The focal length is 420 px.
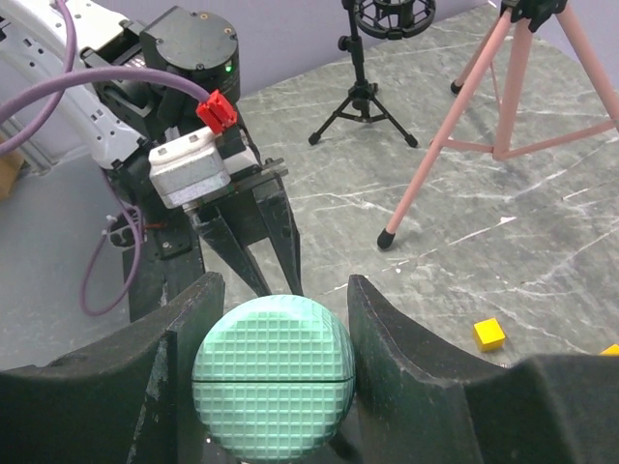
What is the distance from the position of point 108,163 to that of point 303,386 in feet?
1.81

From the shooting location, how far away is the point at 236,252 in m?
0.31

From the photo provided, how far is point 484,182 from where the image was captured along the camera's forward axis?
2.012ft

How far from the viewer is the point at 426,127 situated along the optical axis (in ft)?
2.31

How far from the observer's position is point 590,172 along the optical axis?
585mm

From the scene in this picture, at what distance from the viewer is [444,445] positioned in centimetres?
5.4

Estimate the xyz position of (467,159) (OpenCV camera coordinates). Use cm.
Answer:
(24.2, -11.0, 64.5)

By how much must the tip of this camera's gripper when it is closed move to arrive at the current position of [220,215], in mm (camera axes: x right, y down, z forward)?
(-55, -30, 146)

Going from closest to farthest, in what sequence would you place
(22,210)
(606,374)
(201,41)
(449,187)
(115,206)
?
(606,374) < (201,41) < (449,187) < (115,206) < (22,210)

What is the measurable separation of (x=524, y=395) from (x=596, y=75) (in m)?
0.52

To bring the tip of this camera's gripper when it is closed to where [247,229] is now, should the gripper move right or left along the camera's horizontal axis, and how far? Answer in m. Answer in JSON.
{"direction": "left", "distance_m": 0.039}

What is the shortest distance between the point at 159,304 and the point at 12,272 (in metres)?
0.31

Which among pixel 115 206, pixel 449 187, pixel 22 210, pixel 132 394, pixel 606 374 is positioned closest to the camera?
pixel 606 374

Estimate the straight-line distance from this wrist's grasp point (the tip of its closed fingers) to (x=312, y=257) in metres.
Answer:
0.45

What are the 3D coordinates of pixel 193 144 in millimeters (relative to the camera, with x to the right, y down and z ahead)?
(-67, -51, 241)

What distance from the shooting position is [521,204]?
57.9cm

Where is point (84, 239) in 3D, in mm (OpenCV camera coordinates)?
(-388, 12, 713)

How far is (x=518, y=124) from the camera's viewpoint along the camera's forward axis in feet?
2.18

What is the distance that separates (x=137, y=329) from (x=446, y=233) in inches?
21.02

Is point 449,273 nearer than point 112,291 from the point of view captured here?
Yes

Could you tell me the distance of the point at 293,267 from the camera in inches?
12.97

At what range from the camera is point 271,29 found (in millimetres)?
825

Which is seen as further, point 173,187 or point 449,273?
point 449,273

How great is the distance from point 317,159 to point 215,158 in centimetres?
48.8

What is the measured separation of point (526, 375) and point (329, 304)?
1.703ft

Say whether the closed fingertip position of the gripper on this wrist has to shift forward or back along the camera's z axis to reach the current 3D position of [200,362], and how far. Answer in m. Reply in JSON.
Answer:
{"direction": "back", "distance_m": 0.048}

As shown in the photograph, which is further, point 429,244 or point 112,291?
point 112,291
